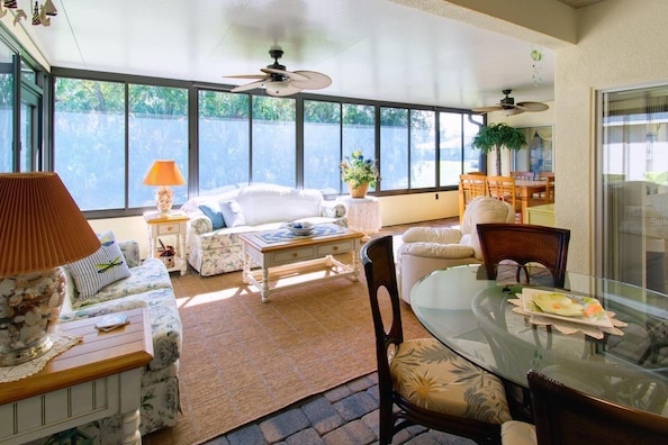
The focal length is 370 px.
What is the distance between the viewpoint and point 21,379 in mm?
1159

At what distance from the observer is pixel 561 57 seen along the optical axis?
286 centimetres

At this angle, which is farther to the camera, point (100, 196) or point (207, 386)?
point (100, 196)

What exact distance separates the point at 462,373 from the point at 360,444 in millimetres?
620

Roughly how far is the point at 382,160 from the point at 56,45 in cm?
537

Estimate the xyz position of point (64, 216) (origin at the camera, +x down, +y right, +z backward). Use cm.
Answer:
(-2, -90, -123)

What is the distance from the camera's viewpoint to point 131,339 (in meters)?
1.43

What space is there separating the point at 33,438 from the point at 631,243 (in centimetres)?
359

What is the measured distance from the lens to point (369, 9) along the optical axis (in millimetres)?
2863

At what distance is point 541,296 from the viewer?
165 centimetres

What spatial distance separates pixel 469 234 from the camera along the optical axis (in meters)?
3.53

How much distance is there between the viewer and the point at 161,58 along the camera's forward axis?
4.18 m

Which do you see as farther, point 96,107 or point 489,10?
point 96,107

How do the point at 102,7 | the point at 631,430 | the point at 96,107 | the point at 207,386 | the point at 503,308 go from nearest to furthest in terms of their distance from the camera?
the point at 631,430
the point at 503,308
the point at 207,386
the point at 102,7
the point at 96,107

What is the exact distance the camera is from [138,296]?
242 cm

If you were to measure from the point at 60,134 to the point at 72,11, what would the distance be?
7.35ft

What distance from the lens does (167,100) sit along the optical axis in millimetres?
5179

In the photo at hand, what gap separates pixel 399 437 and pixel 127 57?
4.60 metres

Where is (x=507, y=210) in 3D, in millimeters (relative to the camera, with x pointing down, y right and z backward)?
(-103, 1516, -3198)

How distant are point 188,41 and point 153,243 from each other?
2371 millimetres

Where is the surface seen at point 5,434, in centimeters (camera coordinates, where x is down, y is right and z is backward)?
(66, -103, -114)

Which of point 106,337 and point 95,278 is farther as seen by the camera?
point 95,278

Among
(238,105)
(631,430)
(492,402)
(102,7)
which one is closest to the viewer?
(631,430)
